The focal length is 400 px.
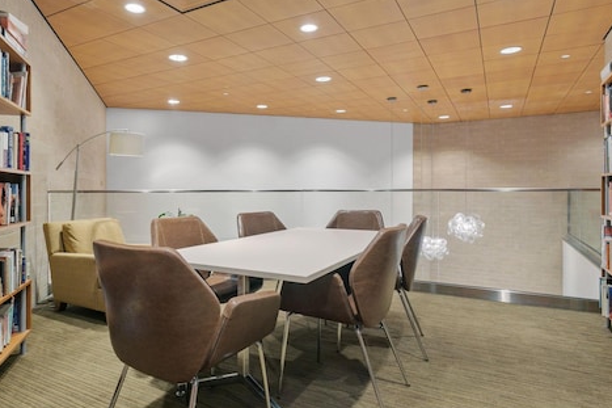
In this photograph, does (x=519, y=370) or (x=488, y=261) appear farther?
(x=488, y=261)

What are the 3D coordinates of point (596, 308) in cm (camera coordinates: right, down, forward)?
(261, 94, 389)

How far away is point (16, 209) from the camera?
8.06 feet

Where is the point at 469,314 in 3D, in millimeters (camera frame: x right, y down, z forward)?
(1454, 982, 3762)

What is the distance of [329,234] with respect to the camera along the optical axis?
10.2ft

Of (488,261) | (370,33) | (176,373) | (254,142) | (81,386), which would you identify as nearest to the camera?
(176,373)

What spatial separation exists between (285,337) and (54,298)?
8.26 feet

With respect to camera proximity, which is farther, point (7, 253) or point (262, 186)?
point (262, 186)

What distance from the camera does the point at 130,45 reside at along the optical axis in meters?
3.95

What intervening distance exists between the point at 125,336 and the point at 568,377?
8.32 feet

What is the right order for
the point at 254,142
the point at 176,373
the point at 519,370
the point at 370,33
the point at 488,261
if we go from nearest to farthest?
the point at 176,373 → the point at 519,370 → the point at 370,33 → the point at 488,261 → the point at 254,142

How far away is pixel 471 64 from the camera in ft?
15.4

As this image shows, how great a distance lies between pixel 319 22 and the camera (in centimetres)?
349

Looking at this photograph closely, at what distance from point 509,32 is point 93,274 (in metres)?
4.26

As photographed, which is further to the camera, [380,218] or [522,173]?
[522,173]

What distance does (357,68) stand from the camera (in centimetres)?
474

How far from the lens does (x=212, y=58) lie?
14.2 ft

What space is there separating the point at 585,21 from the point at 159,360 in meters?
4.21

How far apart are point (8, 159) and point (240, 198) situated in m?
3.29

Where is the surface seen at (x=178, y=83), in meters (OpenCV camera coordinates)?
(-1.73, -1.63, 5.22)

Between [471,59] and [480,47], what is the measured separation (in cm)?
37

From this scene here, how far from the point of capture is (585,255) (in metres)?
4.59

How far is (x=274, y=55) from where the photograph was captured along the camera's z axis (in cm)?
426
